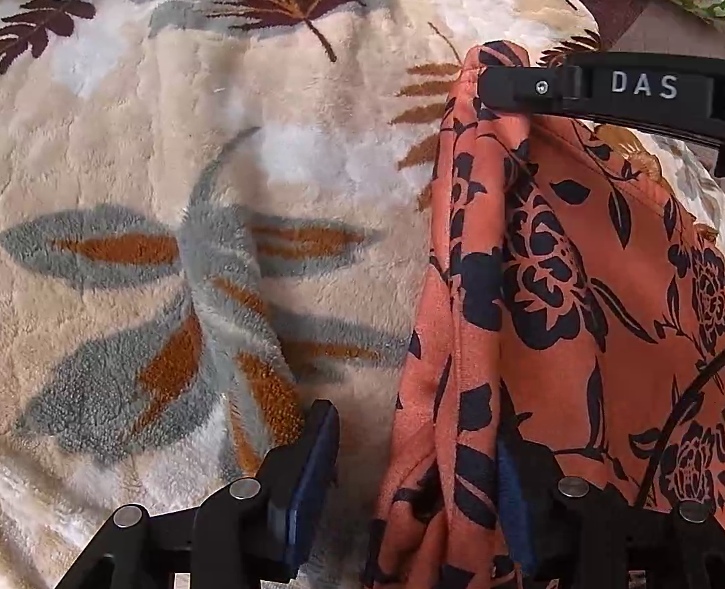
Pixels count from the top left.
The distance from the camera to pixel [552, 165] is 17.3cm.
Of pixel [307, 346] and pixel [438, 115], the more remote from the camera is pixel [438, 115].
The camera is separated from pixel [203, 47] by 14.8cm.
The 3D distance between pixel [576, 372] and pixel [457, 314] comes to 5.2cm.
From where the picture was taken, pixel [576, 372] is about 12.4cm away.
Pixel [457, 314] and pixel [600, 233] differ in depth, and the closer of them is pixel [457, 314].
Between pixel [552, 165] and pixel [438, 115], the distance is 6.3cm.
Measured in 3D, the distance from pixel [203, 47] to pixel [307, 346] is 13.6cm.
